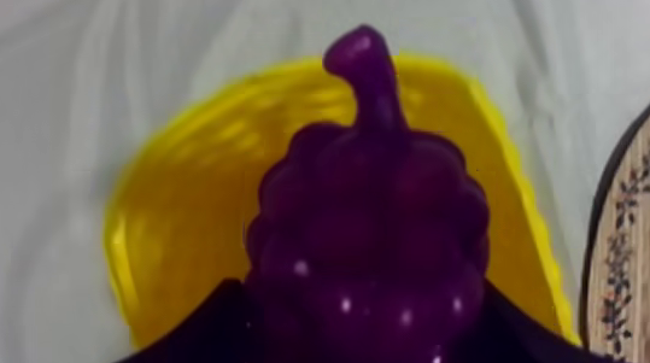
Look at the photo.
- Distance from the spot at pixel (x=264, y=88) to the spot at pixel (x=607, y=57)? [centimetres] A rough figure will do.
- About 24 centimetres.
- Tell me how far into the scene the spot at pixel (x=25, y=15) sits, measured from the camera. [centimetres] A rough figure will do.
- 38 centimetres, roughly.
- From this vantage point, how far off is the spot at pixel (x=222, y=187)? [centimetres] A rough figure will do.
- Roughly 25 centimetres.
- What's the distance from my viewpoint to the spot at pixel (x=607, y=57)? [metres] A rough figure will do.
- The camera is 0.28 metres from the spot at pixel (x=607, y=57).
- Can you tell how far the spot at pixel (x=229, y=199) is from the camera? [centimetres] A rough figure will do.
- Approximately 26 centimetres.
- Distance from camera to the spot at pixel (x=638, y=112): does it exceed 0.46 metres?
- No
